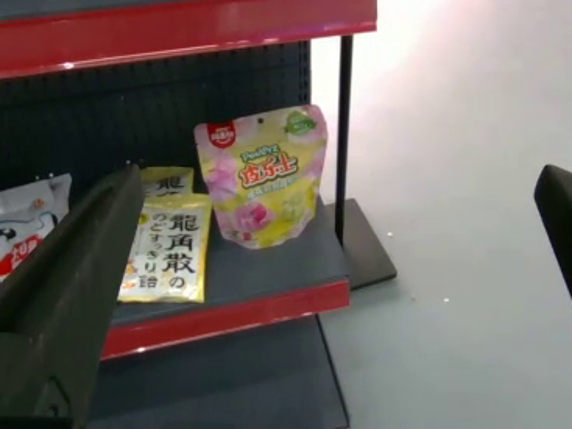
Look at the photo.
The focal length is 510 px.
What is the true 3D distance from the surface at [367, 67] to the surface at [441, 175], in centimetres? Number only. 61.3
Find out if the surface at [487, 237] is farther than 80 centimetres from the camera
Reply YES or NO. YES
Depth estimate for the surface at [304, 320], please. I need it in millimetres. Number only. 1153
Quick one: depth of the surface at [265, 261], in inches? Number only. 29.4
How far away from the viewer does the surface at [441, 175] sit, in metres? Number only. 1.648
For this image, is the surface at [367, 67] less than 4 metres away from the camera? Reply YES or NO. YES
